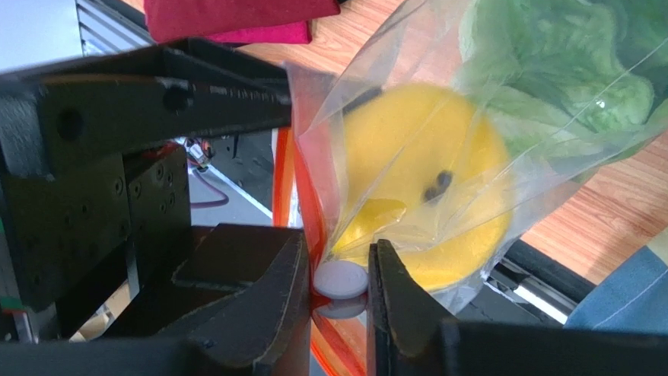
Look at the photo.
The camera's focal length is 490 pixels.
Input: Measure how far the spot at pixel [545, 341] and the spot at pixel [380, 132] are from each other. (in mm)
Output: The distance is about 114 mm.
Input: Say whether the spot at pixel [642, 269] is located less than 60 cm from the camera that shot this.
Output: yes
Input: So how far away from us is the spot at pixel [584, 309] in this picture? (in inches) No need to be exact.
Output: Roughly 13 in from the viewpoint.
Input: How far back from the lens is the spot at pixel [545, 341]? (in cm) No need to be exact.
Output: Maybe 3 cm.
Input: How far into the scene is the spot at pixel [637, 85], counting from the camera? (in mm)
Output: It's about 175 mm away.
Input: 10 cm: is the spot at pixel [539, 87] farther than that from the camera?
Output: yes
